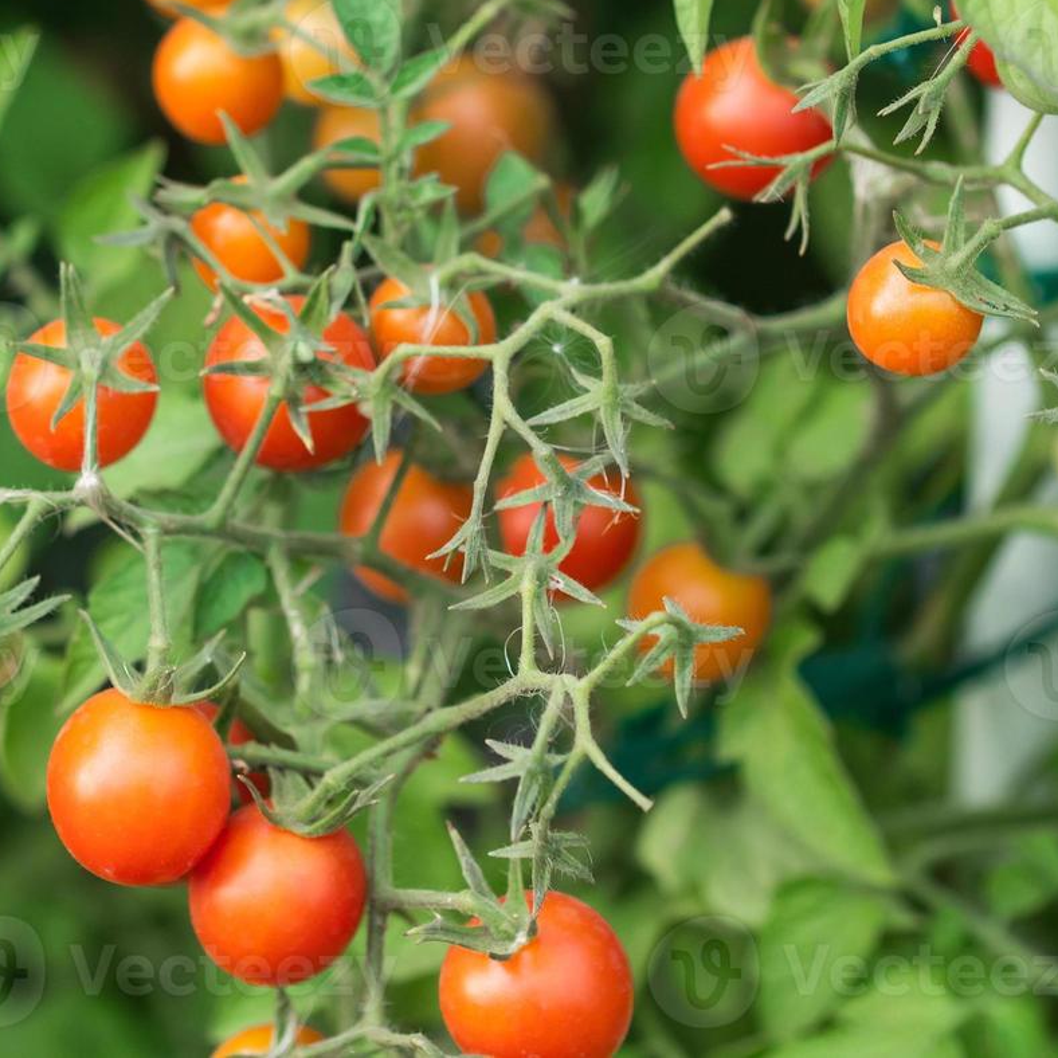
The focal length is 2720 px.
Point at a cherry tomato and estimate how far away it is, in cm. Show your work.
Pixel: (137, 788)
Endpoints: (93, 697), (181, 878)
Apparent size = sqrt((181 - 93)^2 + (878 - 697)^2) = 201 px
Actual size: about 2.6 cm
Depth = focal length * actual size / apparent size = 2720 * 2.6 / 201 = 35.2 cm
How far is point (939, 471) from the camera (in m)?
0.534
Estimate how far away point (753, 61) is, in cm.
40.9
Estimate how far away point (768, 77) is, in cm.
40.4
